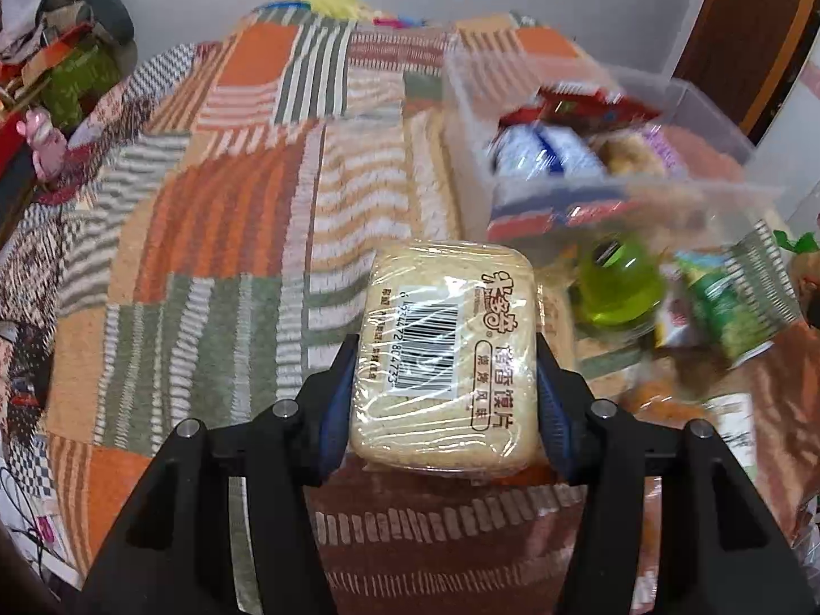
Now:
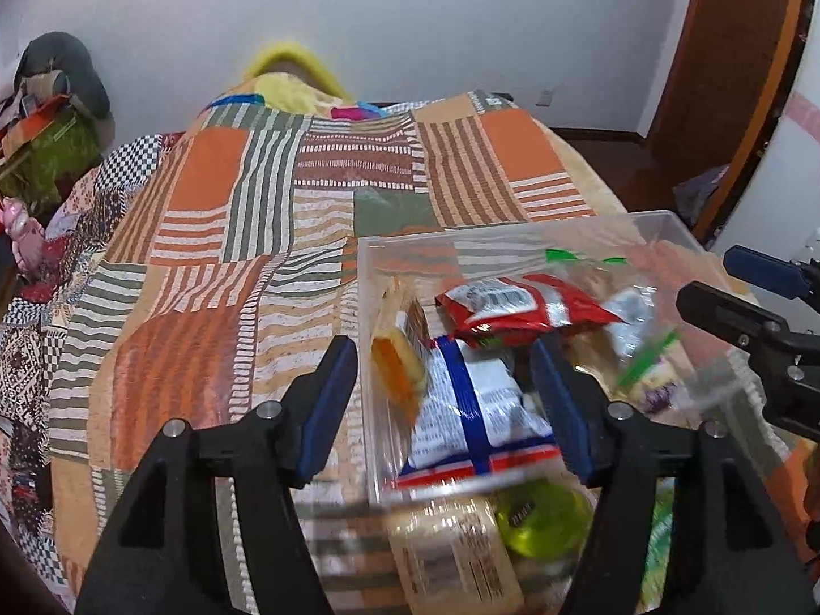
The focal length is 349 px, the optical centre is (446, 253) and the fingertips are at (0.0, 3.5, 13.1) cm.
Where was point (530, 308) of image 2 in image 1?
[593, 90]
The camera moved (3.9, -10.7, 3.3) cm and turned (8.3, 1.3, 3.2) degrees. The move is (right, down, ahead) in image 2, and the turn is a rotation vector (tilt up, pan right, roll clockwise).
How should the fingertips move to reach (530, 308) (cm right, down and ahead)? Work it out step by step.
Match in image 1: (593, 90)
Lens distortion: too large to triangulate
Depth by eye ~ 17.1 cm
Right of the camera = (x - centre x) * depth / focal length = (530 - 446) * 17.1 / 349 = 4.1 cm
Down from the camera = (y - centre y) * depth / focal length = (308 - 253) * 17.1 / 349 = 2.7 cm
From the fingertips = (right, down, depth) - fingertips = (4.1, 2.7, 17.1) - (0.0, 3.5, 13.1) = (4.1, -0.8, 4.0) cm
Would the fingertips close on that exact spot? no
